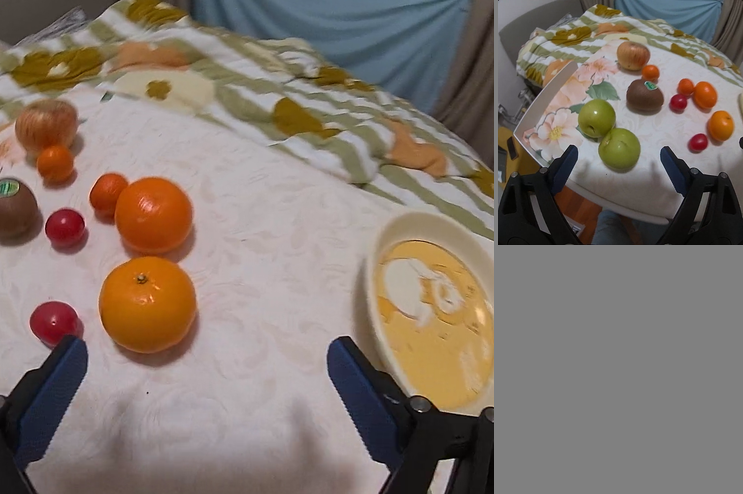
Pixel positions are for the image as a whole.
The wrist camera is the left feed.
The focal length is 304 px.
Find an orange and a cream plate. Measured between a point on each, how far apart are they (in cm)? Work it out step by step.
Orange: at (149, 304), depth ≈ 15.7 cm
Cream plate: at (446, 313), depth ≈ 20.0 cm
Gap in the image plane ≈ 24.2 cm
Depth gap = 20.0 - 15.7 = 4.3 cm
Distance = sqrt(gap in the image plane^2 + depth gap^2) = sqrt(24.2^2 + 4.3^2) = 24.6 cm
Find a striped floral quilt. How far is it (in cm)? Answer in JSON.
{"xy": [205, 68], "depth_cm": 78.6}
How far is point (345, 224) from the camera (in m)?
0.256
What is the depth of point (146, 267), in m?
0.169
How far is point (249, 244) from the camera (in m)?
0.237
